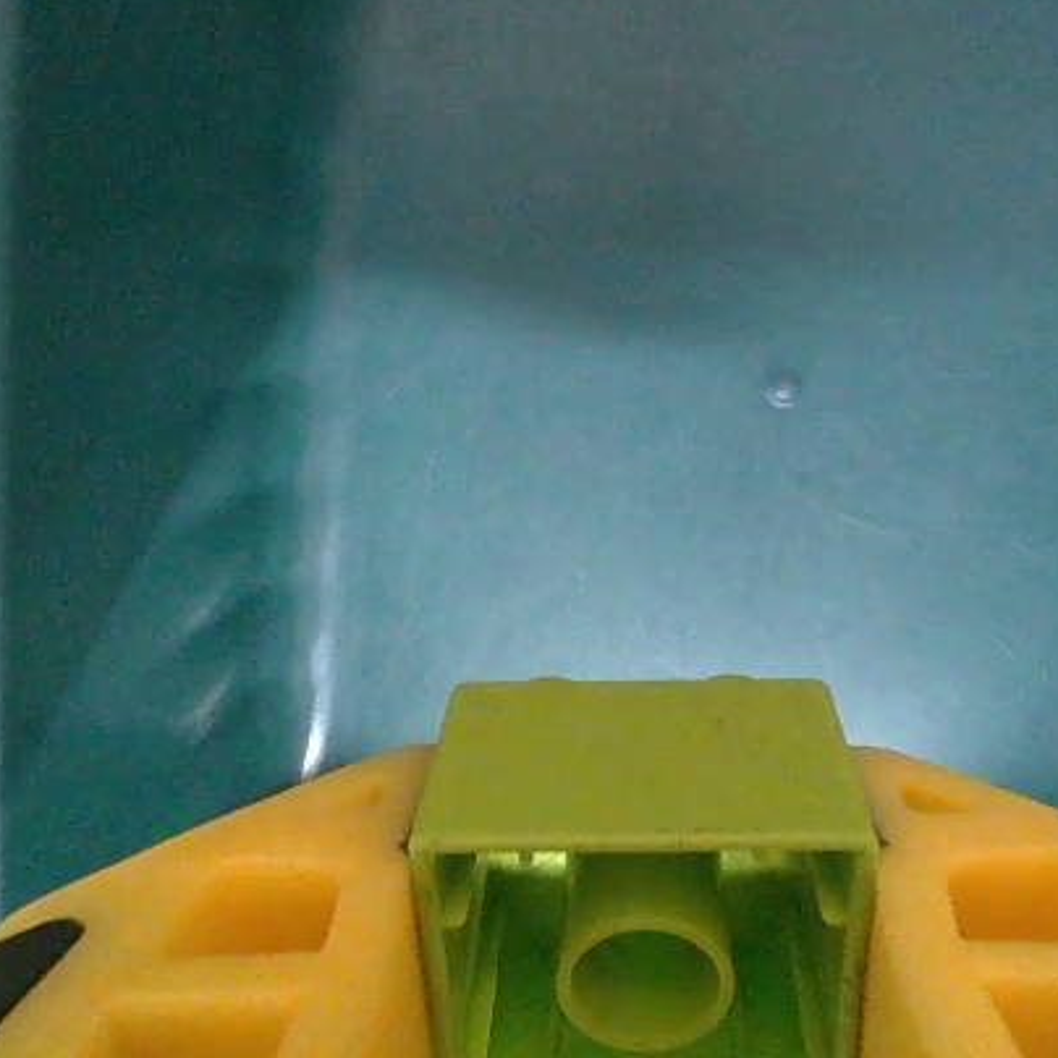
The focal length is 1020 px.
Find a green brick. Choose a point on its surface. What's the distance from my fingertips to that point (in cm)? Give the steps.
Where the fingertips would meet: at (641, 804), depth ≈ 9.4 cm
Green brick: at (708, 902), depth ≈ 7.7 cm
Forward = object depth − fingertip depth = 7.7 − 9.4 = -1.7 cm
Right of the fingertips ≈ 0.5 cm
Down from the fingertips ≈ 0.1 cm
Distance = √(forward² + right² + down²) = √((-1.7)² + 0.5² + 0.1²) = 1.8 cm
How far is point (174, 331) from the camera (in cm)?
10.8
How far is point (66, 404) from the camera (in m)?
0.094
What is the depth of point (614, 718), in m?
0.079
